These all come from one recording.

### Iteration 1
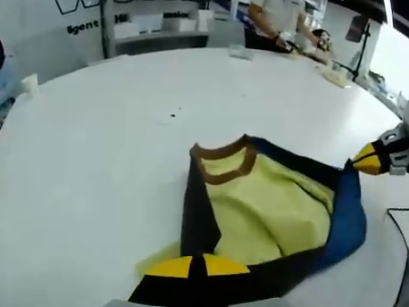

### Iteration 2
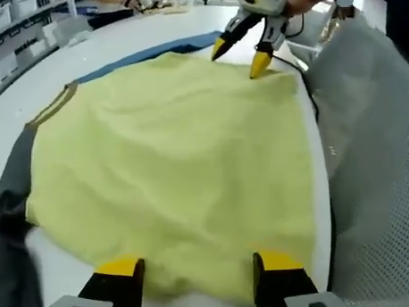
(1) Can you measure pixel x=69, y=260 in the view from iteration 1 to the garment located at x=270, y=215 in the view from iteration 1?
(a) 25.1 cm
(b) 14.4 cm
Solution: a
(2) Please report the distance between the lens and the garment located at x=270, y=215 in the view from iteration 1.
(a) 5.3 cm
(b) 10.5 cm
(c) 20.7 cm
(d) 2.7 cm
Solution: c
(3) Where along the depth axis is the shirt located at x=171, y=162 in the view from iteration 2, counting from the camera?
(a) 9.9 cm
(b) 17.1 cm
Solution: b
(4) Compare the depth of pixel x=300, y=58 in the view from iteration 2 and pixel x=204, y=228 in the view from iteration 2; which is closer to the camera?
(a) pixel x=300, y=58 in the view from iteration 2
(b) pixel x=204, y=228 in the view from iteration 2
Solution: b
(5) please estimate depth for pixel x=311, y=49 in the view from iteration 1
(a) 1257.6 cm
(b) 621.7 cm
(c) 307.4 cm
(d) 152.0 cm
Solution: d
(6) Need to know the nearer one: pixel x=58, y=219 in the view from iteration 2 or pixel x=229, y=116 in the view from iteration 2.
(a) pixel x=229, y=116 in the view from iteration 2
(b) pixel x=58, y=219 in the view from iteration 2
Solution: b
